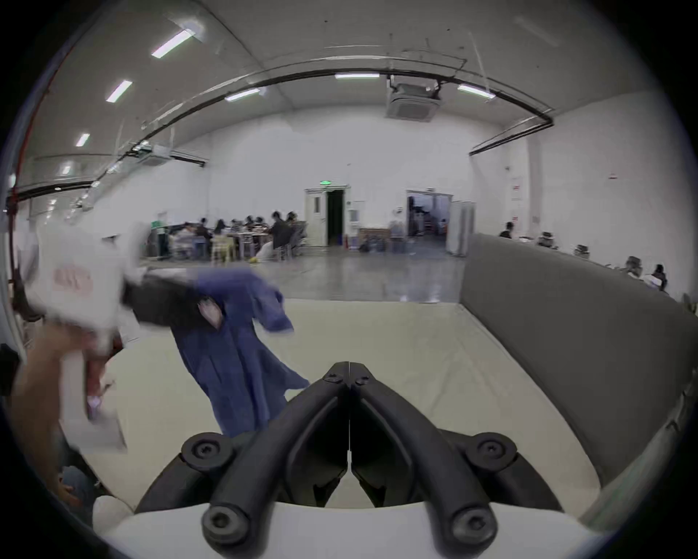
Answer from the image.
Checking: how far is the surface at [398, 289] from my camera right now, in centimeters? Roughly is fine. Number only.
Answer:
318
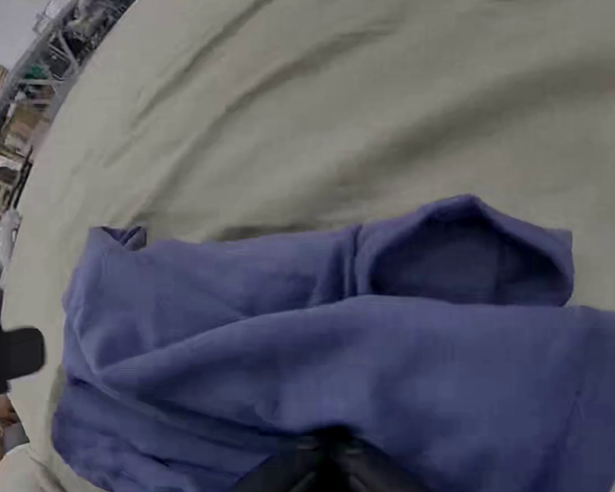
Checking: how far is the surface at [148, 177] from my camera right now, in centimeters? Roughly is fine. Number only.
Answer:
23
